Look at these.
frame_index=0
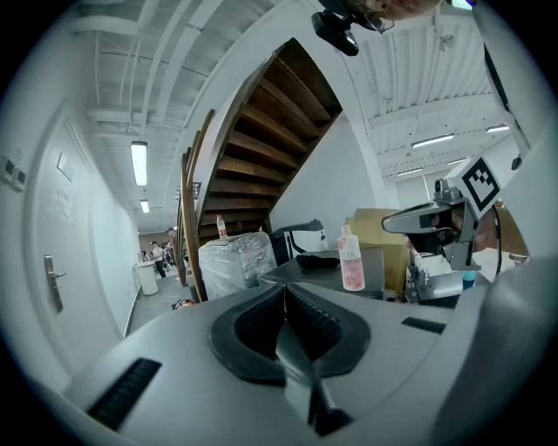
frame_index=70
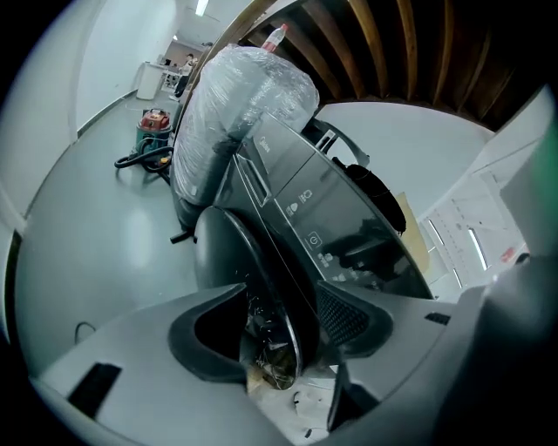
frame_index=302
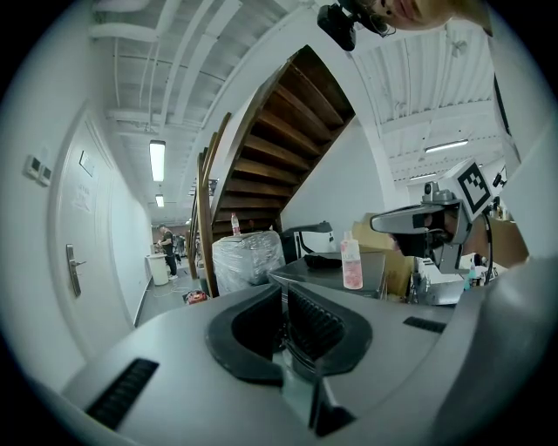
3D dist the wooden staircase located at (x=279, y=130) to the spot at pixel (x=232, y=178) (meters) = 0.74
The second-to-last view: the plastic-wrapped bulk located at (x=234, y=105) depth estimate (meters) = 0.41
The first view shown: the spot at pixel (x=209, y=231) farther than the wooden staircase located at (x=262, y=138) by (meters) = 0.45
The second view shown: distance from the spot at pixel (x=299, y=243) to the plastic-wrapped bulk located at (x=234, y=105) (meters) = 0.59
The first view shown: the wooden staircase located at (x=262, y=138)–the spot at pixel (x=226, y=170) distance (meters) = 0.52
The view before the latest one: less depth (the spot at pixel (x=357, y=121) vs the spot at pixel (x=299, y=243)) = spot at pixel (x=299, y=243)
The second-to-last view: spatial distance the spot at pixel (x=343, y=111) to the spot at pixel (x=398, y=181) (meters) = 1.04
